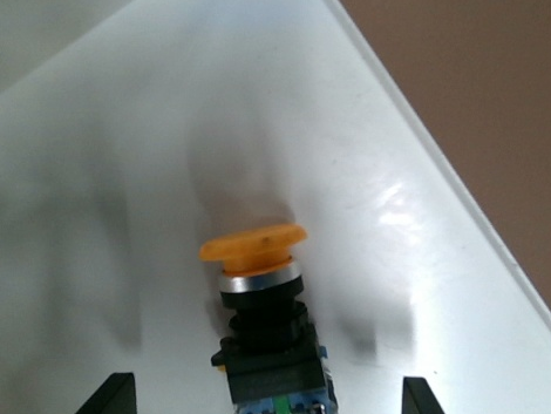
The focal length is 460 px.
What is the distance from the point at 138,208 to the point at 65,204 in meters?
0.030

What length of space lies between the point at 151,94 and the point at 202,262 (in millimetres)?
69

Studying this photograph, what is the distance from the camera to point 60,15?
0.169 m

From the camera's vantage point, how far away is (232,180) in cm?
18.2

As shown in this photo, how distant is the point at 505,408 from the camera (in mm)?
175

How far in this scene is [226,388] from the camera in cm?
18.2

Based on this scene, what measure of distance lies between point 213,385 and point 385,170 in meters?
0.110

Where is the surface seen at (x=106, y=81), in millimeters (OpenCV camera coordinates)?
(-67, -50, 185)

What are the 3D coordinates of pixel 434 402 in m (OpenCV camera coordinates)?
(0.045, 0.055, 0.123)

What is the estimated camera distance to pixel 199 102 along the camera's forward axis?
0.599ft

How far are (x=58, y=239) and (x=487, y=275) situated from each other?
17.2 centimetres

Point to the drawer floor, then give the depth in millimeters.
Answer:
[101, 115], 185 millimeters

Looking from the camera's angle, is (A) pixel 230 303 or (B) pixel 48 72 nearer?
(A) pixel 230 303

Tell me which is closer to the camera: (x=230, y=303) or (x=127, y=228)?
(x=230, y=303)

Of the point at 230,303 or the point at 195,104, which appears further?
the point at 195,104

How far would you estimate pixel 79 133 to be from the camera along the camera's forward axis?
0.610 feet

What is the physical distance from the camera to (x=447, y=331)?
6.94 inches

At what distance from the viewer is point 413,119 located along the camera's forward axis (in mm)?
177
